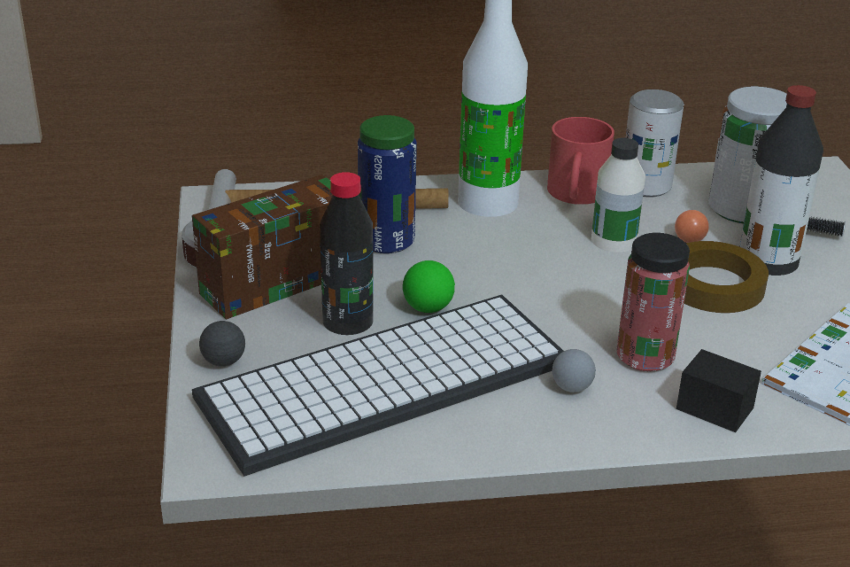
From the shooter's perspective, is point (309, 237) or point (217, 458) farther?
point (309, 237)

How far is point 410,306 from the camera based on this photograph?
1360 millimetres

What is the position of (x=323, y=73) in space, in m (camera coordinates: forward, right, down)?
(3.563, -0.290, -0.602)

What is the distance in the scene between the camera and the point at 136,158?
3101mm

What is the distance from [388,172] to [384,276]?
0.119m

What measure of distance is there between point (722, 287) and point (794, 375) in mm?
146

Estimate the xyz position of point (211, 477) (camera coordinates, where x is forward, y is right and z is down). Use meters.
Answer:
(1.124, -0.193, 0.175)

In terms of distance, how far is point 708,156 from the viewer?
124.76 inches

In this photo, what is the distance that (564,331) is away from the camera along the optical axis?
132.6cm

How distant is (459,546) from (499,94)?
33.39 inches

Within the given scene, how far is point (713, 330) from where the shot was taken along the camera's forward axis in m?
1.334

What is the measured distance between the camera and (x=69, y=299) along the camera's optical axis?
8.429ft

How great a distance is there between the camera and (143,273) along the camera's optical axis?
265.7 cm

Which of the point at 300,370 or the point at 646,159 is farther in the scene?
the point at 646,159

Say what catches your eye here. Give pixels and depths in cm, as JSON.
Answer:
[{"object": "ball", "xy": [428, 286], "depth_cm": 131.4}, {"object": "jar", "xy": [652, 301], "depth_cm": 121.7}]

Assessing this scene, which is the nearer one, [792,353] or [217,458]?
[217,458]

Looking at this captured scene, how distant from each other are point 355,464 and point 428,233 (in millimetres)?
423

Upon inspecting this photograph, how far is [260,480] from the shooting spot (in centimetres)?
112.1
